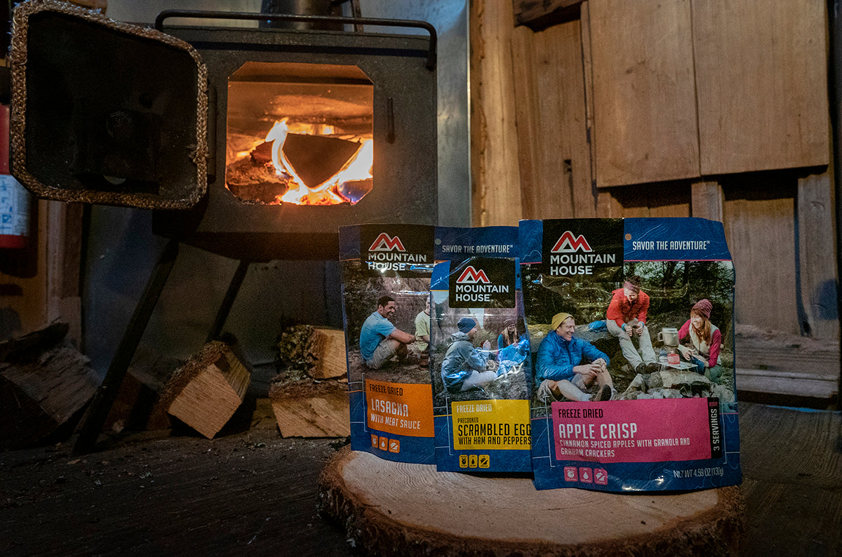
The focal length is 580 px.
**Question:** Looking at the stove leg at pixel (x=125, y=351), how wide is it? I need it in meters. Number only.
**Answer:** 0.026

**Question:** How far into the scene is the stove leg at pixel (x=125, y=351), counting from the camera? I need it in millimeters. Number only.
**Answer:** 832

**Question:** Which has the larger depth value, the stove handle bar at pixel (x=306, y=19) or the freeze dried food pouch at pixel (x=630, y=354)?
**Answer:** stove handle bar

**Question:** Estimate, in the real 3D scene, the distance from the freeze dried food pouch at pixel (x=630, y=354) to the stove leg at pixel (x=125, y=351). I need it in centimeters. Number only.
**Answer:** 68.3

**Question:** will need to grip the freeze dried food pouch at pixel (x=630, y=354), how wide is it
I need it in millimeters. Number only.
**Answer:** 181

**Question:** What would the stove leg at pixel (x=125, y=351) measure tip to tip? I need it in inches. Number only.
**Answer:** 13.2

